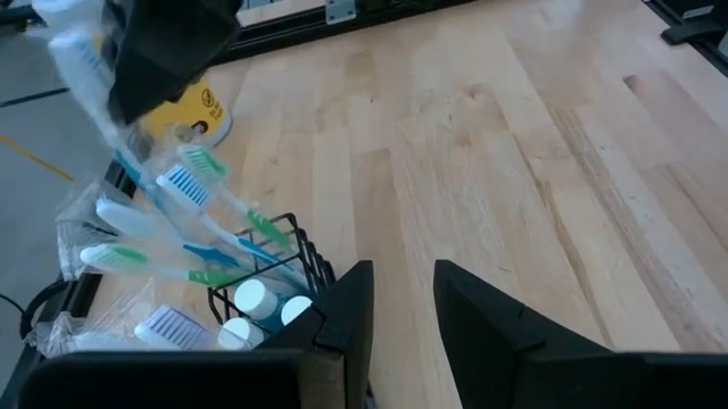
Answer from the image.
required lateral move for the caddy seen at 303,257 = left
the caddy seen at 303,257 z-depth (metres) = 0.270
